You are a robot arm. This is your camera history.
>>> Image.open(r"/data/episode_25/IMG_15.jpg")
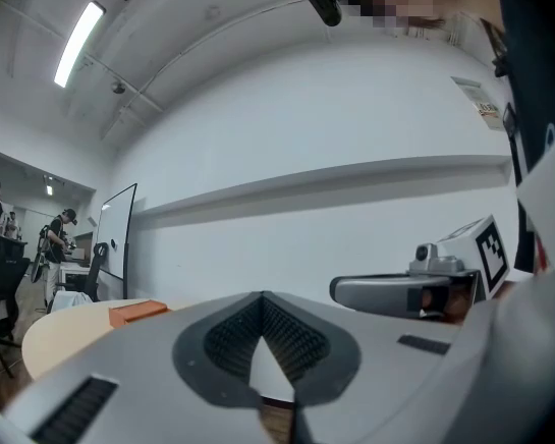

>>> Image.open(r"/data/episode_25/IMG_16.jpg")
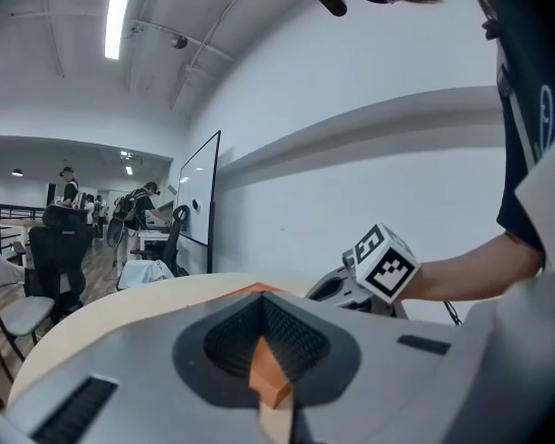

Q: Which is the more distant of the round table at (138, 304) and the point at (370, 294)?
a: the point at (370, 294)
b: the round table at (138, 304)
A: b
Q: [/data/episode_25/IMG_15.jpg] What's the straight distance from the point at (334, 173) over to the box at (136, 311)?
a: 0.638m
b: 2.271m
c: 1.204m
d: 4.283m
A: c
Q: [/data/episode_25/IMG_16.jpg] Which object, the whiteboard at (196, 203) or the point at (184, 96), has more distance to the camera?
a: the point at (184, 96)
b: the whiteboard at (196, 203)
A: a
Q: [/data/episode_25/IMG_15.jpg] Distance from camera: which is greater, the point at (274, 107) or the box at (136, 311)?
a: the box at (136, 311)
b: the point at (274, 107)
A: b
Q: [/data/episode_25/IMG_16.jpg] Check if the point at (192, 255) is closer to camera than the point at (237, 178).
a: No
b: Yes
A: a
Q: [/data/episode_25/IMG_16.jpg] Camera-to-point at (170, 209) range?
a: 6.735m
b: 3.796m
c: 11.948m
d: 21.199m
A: b
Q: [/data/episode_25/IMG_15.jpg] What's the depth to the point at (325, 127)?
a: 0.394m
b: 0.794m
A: b
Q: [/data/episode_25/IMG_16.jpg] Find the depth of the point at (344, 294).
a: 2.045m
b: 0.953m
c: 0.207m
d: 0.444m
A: c
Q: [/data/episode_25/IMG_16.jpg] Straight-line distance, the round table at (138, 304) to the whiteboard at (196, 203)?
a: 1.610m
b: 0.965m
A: b
